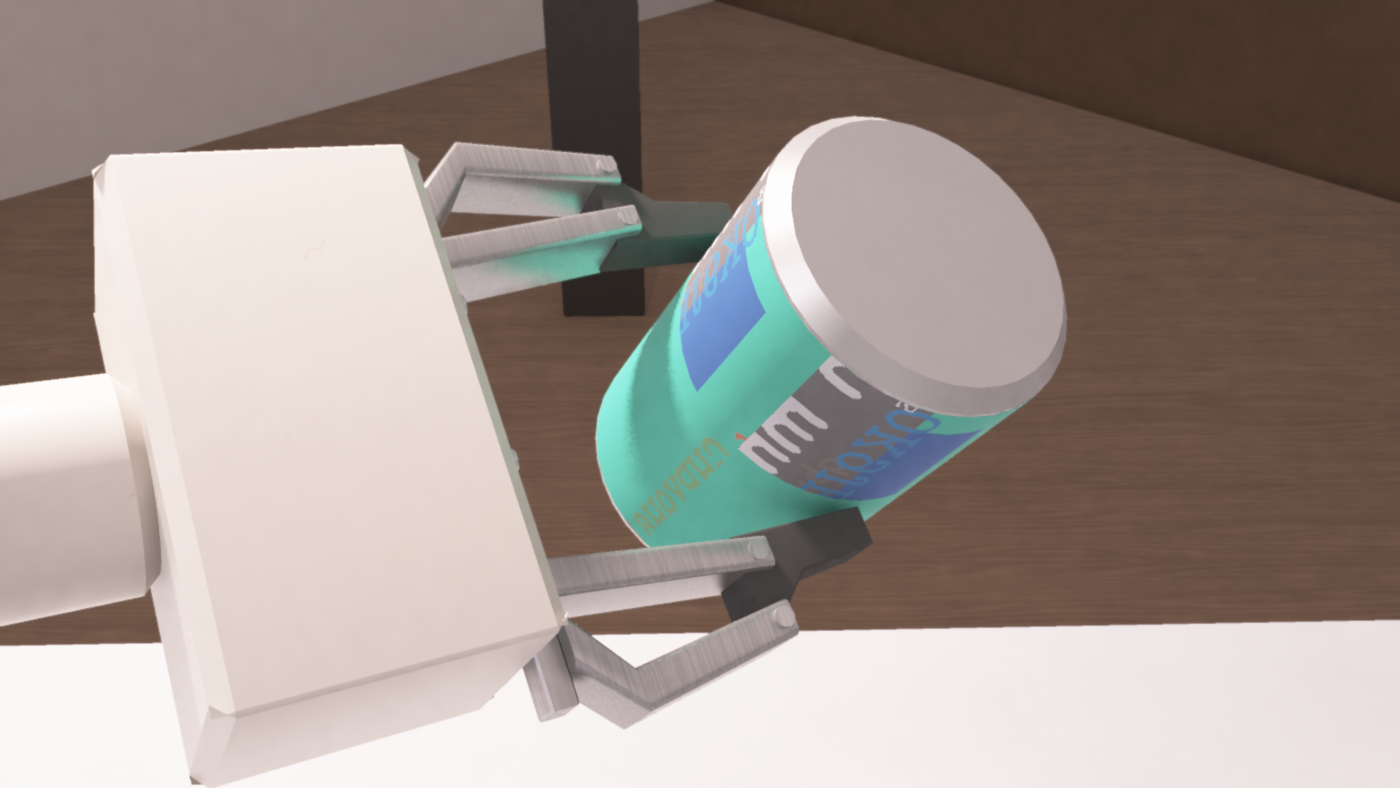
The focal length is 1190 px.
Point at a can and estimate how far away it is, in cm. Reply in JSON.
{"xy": [833, 339], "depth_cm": 22.8}
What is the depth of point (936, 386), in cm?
23.0
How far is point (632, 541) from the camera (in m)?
1.58
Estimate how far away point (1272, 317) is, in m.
2.08
